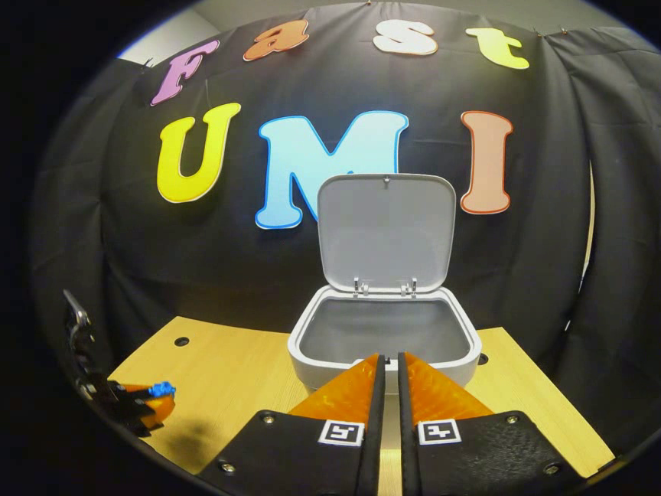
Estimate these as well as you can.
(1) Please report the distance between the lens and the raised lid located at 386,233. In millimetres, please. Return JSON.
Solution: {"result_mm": 342}
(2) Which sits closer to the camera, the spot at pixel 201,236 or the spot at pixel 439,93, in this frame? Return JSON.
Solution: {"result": "spot at pixel 439,93"}
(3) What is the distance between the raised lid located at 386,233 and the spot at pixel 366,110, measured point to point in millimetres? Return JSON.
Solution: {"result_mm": 353}
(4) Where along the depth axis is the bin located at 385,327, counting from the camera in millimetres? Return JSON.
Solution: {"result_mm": 406}
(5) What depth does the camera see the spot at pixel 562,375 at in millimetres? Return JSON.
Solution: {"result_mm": 392}
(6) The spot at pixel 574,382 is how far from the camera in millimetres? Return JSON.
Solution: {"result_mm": 327}
